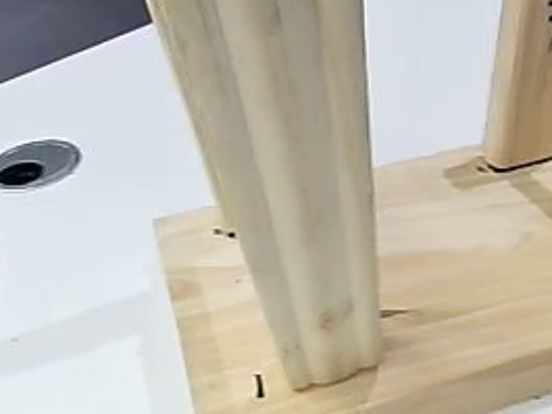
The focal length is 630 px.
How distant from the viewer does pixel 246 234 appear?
0.546ft

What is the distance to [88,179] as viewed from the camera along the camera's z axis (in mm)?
376

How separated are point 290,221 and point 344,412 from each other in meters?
0.078

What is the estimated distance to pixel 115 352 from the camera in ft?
0.884

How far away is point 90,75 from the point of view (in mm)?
488

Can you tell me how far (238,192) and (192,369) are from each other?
0.309 ft

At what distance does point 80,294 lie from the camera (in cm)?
30.0

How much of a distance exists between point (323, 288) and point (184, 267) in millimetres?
100

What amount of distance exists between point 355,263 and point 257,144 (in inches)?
2.14

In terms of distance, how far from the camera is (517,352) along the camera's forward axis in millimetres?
217

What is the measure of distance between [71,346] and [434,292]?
0.154 m

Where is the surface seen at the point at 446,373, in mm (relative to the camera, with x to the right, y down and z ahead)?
(58, 57, 214)

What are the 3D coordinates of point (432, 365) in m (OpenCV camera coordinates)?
(0.054, 0.055, 0.217)

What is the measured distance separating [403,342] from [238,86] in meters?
0.128

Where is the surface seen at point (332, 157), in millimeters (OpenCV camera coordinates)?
(14, -12, 156)

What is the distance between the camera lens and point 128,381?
0.258 metres

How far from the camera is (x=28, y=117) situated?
442mm

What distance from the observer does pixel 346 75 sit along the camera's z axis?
0.143 metres
